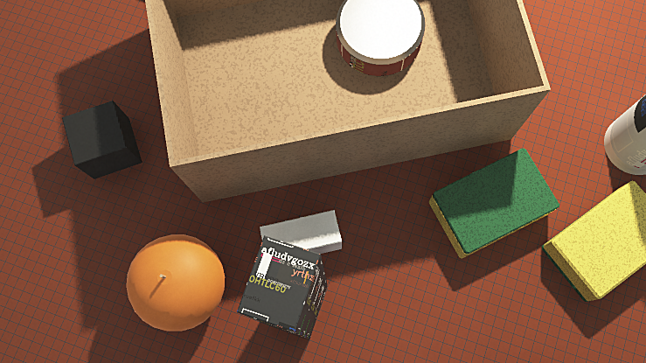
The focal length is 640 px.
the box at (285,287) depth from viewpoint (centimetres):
39.3
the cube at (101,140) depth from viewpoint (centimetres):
57.5
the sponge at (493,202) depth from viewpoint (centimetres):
56.5
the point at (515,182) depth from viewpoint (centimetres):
56.9
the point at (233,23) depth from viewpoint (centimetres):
65.2
